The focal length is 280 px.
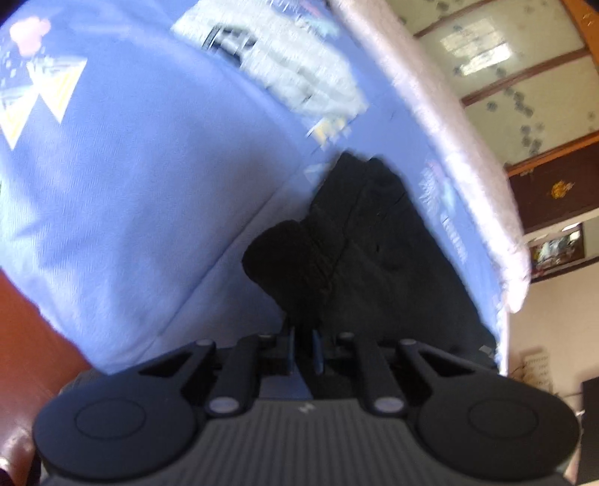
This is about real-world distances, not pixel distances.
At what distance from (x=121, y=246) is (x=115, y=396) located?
12.4 cm

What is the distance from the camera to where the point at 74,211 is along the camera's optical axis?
12.7 cm

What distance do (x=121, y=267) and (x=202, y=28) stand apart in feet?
0.909

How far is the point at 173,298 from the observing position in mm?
164

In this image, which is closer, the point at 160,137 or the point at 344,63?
the point at 160,137

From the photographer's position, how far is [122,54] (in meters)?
0.161

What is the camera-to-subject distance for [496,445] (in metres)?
0.038

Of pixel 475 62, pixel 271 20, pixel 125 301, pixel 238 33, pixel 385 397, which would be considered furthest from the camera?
pixel 475 62

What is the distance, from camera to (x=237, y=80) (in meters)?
0.258

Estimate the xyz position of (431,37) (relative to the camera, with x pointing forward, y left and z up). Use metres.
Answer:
(1.350, -0.866, 1.549)

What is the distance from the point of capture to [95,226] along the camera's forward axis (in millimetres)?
137

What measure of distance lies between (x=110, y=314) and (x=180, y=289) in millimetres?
51

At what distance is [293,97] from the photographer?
302 millimetres

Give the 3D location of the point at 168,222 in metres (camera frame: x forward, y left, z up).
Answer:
(0.175, 0.097, 0.024)

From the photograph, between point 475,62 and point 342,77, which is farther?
point 475,62

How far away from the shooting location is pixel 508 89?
51.51 inches

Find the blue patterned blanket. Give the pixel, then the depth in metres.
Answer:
[131,180], 0.161 metres

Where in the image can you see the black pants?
(374, 254)

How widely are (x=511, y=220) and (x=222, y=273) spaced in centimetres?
126.3
